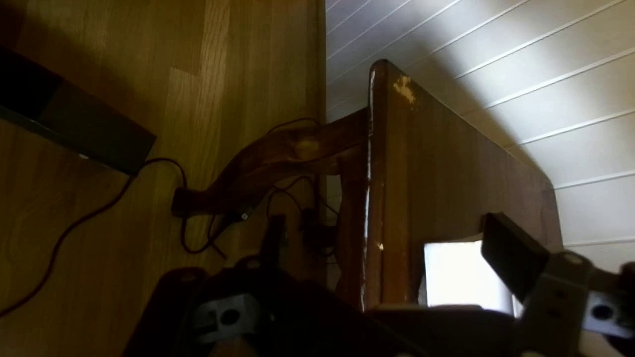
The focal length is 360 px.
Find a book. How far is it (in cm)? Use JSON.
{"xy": [451, 272], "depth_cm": 21.0}
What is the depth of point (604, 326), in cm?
11.3
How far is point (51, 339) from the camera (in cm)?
52.8
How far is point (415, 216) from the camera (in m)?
0.276
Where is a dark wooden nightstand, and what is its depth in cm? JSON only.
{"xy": [446, 168], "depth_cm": 32.0}
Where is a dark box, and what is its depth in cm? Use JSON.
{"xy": [84, 113], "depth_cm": 48.9}
